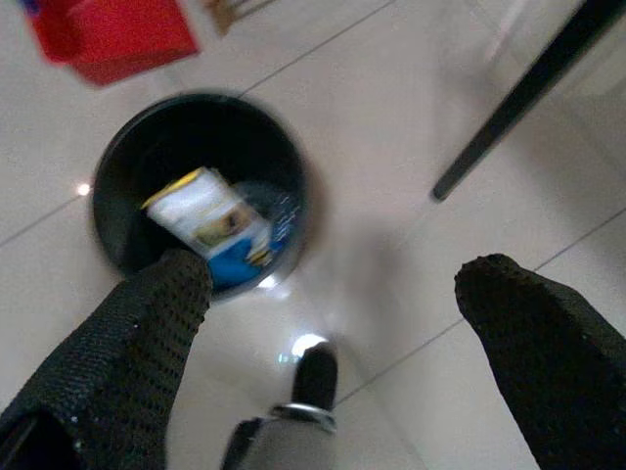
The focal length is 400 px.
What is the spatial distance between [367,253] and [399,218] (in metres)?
0.080

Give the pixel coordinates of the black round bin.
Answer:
(147, 147)

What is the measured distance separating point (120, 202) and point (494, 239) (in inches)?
22.53

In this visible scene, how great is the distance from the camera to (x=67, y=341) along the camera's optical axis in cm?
6.3

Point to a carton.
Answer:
(210, 220)

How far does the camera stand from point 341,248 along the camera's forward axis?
2.175 feet

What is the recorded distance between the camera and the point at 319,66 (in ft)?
2.374

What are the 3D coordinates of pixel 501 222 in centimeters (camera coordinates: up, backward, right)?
(1.3, -65.5, 32.0)

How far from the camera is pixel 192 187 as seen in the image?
50.5 cm

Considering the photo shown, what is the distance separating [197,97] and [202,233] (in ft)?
0.605

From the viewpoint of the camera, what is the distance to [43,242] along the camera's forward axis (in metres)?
0.693

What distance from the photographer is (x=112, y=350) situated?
2.37 inches

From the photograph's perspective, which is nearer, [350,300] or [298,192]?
[298,192]

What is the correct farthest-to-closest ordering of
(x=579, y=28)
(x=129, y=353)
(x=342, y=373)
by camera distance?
1. (x=342, y=373)
2. (x=579, y=28)
3. (x=129, y=353)

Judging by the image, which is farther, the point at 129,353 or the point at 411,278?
the point at 411,278

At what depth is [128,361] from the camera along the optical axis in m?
0.062

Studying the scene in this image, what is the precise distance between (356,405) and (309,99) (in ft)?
1.741

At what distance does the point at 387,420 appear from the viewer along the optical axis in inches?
24.09

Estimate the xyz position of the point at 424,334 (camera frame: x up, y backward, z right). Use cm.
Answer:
(-16.9, -63.4, 18.4)
